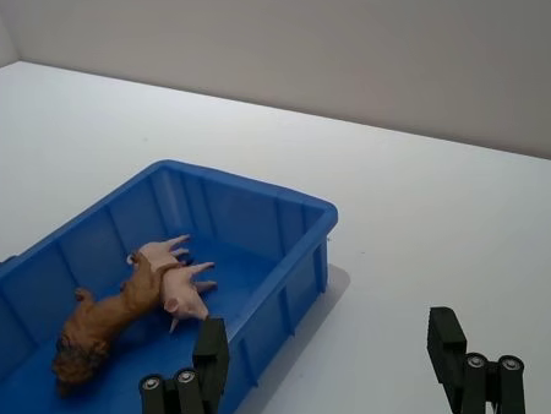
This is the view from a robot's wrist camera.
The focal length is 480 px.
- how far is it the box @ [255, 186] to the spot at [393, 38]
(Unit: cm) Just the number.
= 26.6
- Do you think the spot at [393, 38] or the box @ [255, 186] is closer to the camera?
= box @ [255, 186]
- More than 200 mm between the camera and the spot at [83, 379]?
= yes
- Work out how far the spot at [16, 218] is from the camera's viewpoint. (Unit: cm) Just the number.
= 51.7
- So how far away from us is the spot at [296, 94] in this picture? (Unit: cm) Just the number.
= 63.5
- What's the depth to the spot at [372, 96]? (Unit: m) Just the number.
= 0.577
